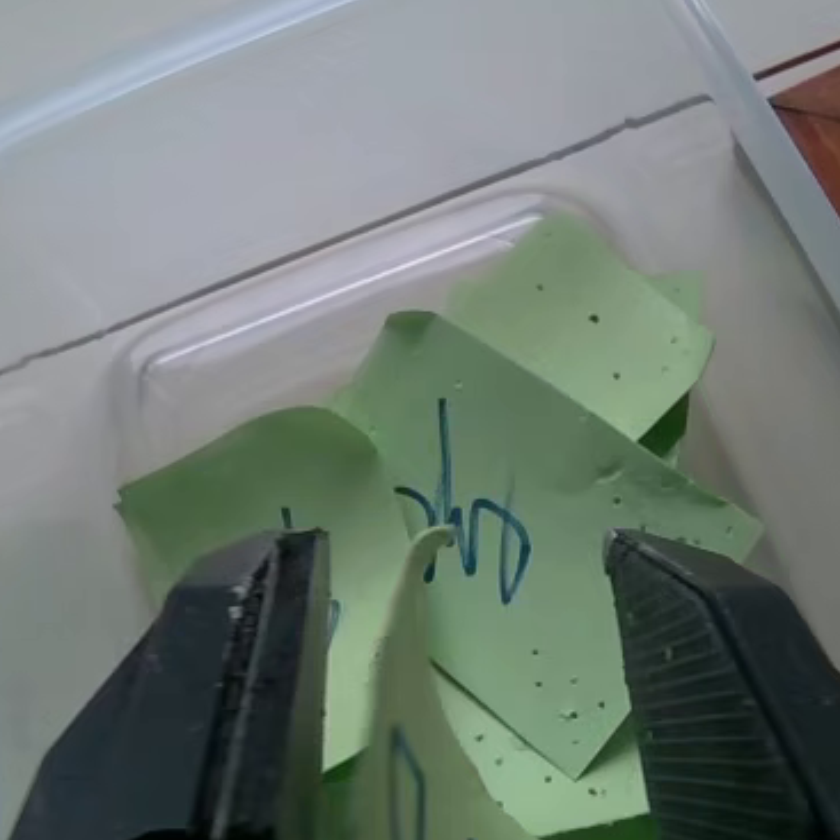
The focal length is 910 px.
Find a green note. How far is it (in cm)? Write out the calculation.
Location: (493, 456)
Edge pixels: (433, 618), (587, 410)
Size in pixels = √((587 − 433)² + (618 − 410)²) = 259 px
Physical size ≈ 4.2 cm
Distance = focal length × physical size / size in pixels = 910 × 4.2 / 259 = 14.8 cm
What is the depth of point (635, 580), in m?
0.094
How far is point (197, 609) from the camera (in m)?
0.073
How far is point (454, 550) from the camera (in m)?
0.149
